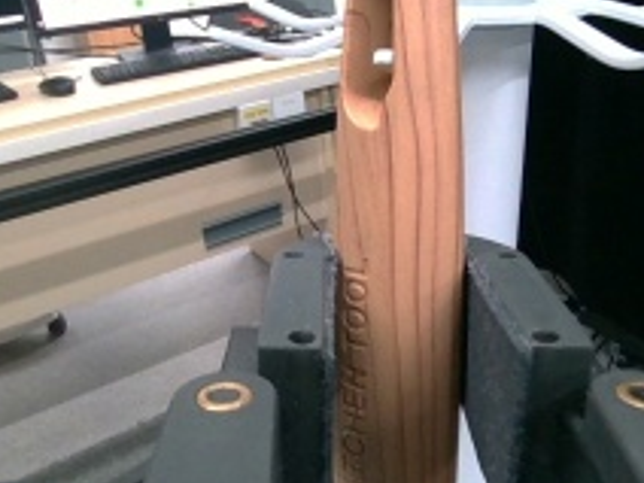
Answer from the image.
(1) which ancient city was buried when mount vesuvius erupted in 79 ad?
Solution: pompeii was buried by that eruption, along with nearby towns like herculaneum.
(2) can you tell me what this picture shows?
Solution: a gripper with dark grey jaws is holding a wooden kitchen tool upright, with a desk and some computer gear in the background.
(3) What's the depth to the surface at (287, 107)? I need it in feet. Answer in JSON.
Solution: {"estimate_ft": 4.9}
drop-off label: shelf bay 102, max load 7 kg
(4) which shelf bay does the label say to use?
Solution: shelf bay 102
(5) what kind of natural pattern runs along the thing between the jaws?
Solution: it has darker grain lines running lengthwise.
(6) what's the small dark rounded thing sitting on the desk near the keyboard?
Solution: it's a computer mouse.
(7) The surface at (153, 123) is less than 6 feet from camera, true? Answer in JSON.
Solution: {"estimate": true}
